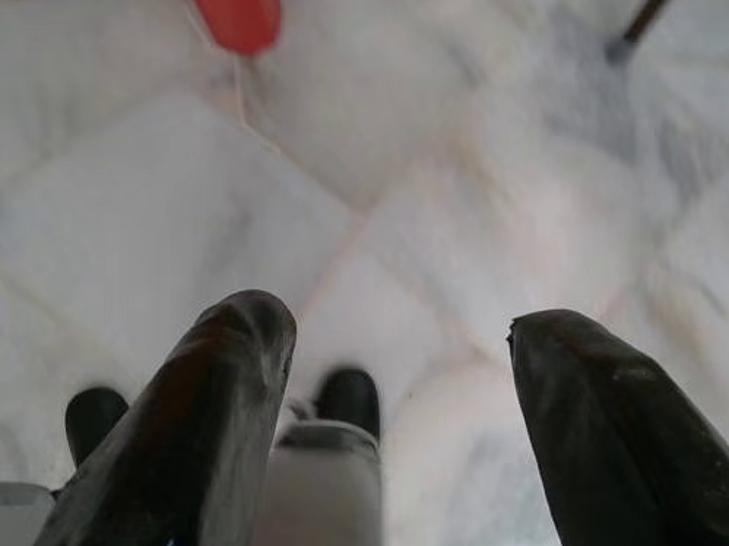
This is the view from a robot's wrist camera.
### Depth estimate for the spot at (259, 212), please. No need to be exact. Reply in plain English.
The estimated depth of the spot at (259, 212) from the camera is 66 centimetres.

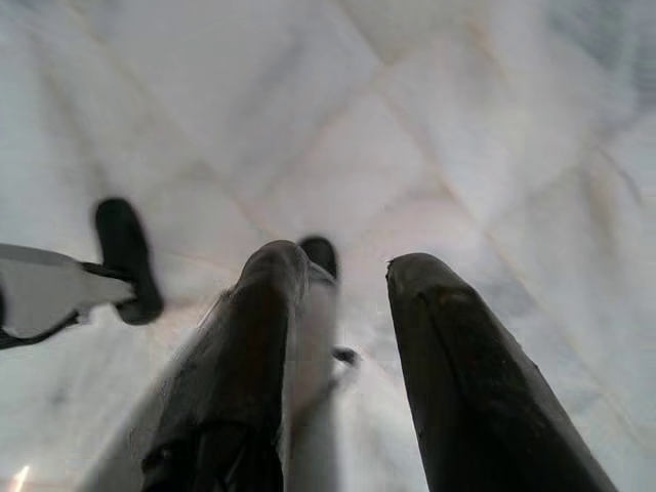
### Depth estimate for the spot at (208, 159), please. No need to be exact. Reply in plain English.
The estimated depth of the spot at (208, 159) from the camera is 62 centimetres.

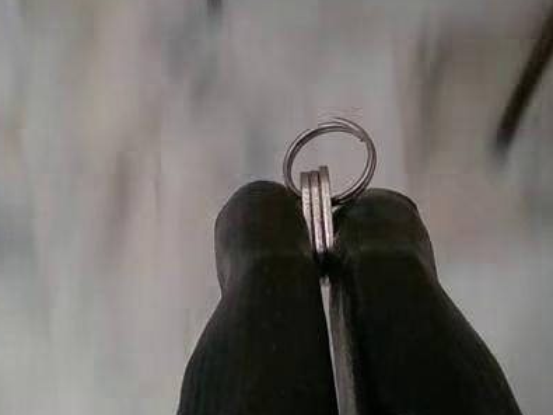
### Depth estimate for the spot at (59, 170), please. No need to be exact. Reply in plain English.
The estimated depth of the spot at (59, 170) from the camera is 89 centimetres.

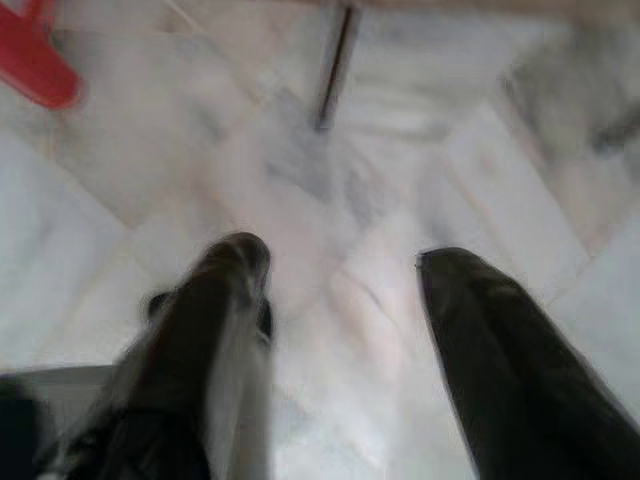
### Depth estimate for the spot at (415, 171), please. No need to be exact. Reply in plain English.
The estimated depth of the spot at (415, 171) from the camera is 67 centimetres.

